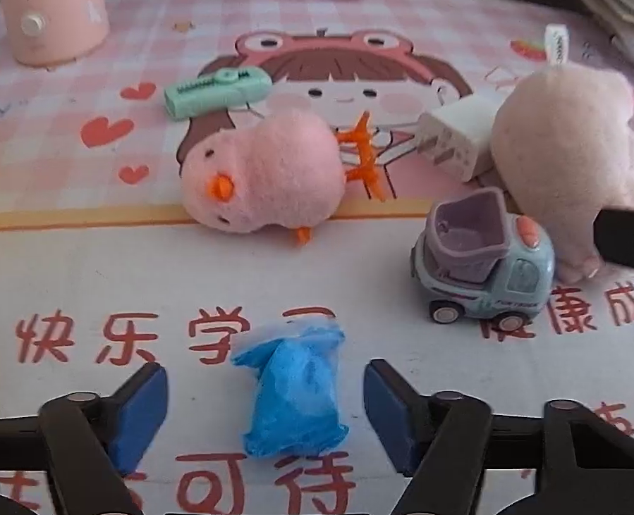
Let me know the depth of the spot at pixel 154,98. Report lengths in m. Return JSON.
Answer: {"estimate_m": 0.322}
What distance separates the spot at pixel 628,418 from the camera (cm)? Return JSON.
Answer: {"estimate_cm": 19.1}
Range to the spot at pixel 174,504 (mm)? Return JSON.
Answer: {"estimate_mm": 160}
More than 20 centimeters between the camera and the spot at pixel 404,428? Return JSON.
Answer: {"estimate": false}
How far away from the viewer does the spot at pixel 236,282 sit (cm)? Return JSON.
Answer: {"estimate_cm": 22.6}
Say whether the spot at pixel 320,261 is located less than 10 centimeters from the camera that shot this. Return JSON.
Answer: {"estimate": false}
